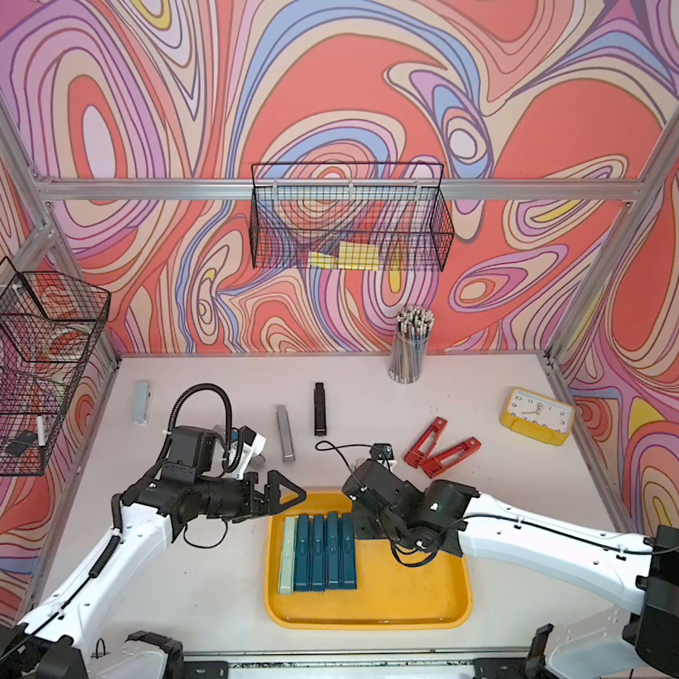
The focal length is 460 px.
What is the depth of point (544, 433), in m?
1.05
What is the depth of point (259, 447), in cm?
76.0
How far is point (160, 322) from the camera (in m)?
1.19
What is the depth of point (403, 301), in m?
1.16
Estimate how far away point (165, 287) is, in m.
1.11
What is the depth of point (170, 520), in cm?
56.6
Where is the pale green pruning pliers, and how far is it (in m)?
(288, 526), 0.899 m
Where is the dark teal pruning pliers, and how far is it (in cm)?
(302, 525), 89.9 cm
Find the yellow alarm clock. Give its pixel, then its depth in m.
(532, 415), 1.071 m
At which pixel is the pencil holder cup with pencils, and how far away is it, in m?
(415, 324), 1.038 m
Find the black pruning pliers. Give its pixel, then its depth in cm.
(320, 431), 104.5 cm
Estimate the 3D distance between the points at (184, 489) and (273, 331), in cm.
69.1
